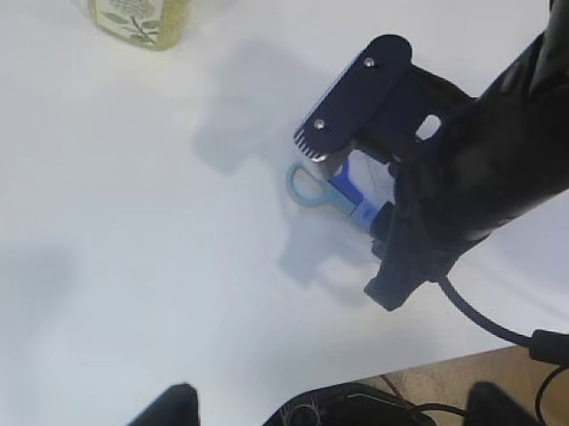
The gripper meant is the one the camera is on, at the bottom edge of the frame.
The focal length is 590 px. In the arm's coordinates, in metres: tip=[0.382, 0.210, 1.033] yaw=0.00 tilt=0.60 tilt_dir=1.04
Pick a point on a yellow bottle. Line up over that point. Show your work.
Yellow bottle: pixel (151, 24)
Where the gripper would land: (189, 372)
Offset right in the picture ≈ -0.034 m
Offset up in the picture ≈ 0.213 m
Picture right, in the arm's axes = (cos(yaw), sin(yaw)) = (cos(0.00), sin(0.00)) = (1.000, 0.000)
Picture up, in the arm's axes = (-sin(yaw), cos(yaw)) = (0.000, 1.000)
Move = offset right × picture right + offset up × picture up = -0.034 × (1.000, 0.000) + 0.213 × (0.000, 1.000) = (-0.034, 0.213) m
Target = tip + move = (0.382, 0.210) + (-0.034, 0.213) = (0.348, 0.423) m
Distance to move = √((-0.034)² + 0.213²) = 0.216 m
Lined up before the move (within 0.02 m)? 0.216 ≥ 0.02, so no
